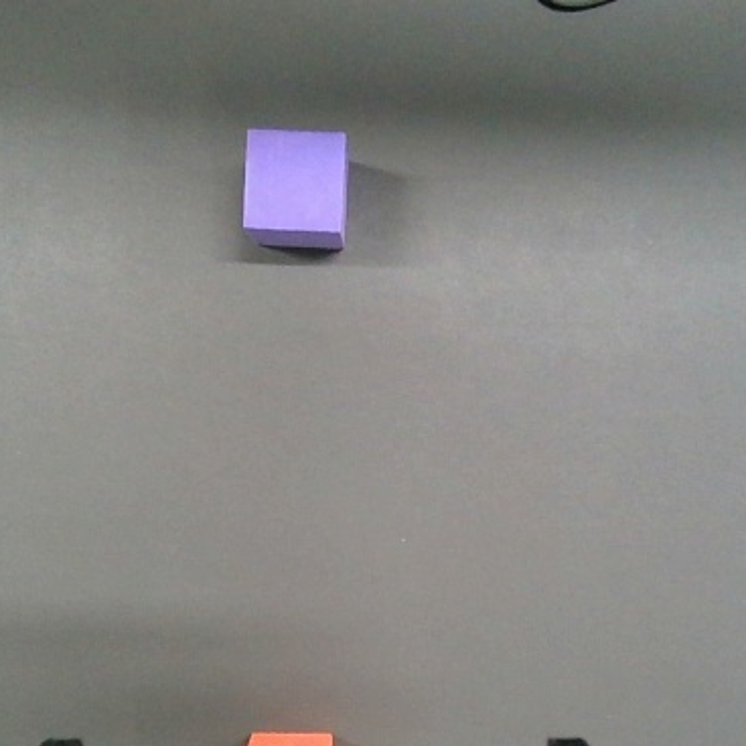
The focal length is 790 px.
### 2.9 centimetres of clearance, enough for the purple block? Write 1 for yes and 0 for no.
0

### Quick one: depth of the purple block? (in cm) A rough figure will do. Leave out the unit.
48

